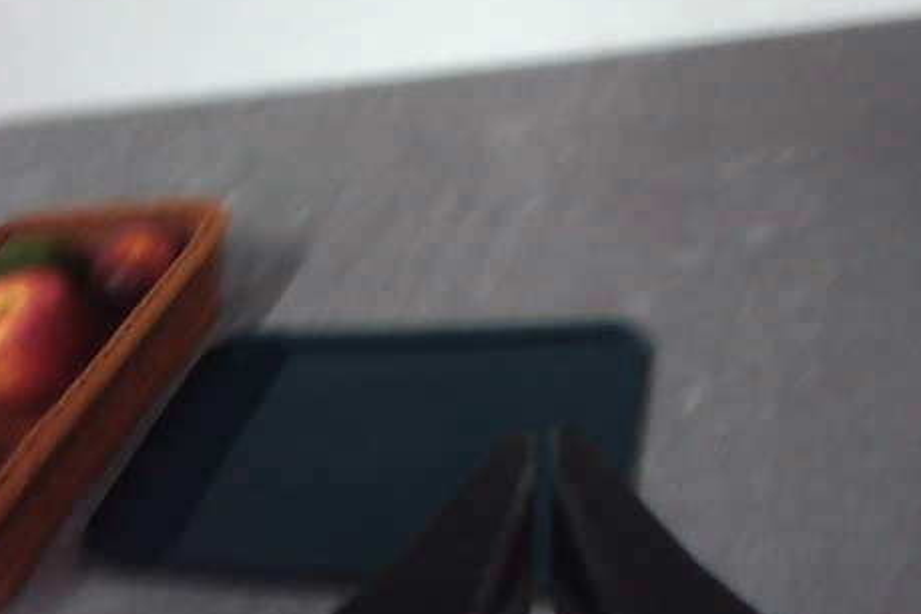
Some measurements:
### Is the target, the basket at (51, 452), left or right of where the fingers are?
left

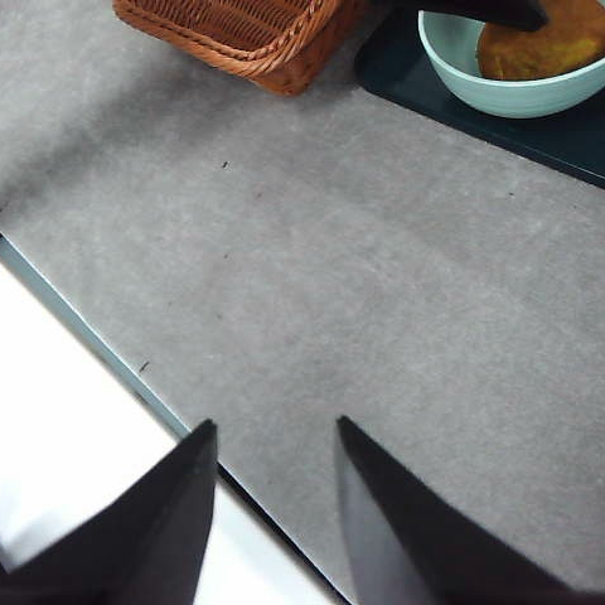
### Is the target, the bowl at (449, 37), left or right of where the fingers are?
right

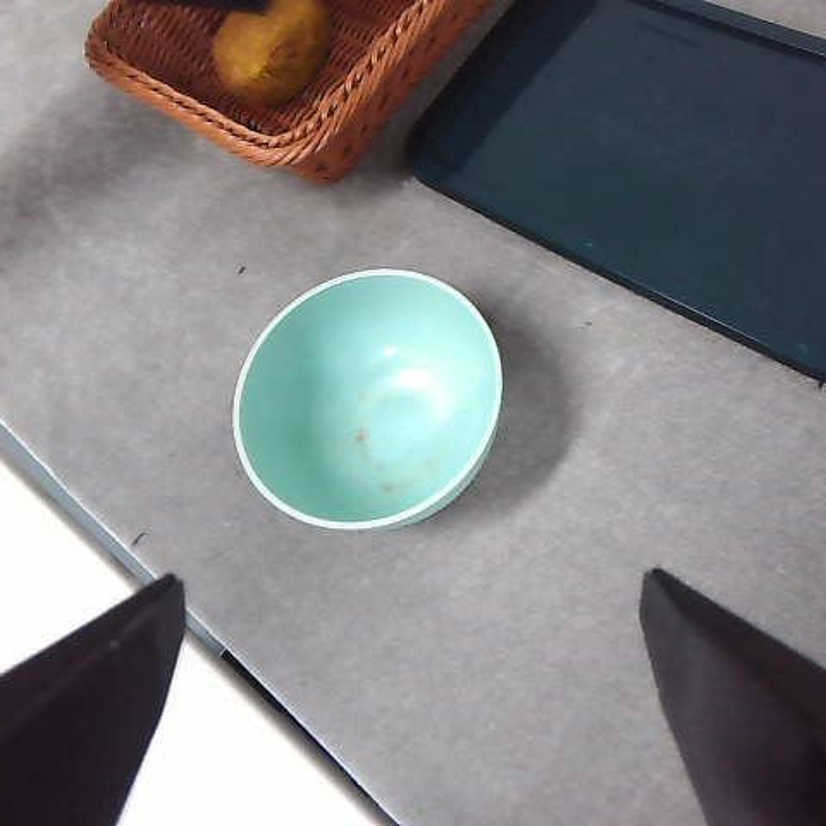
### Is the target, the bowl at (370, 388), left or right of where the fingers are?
left

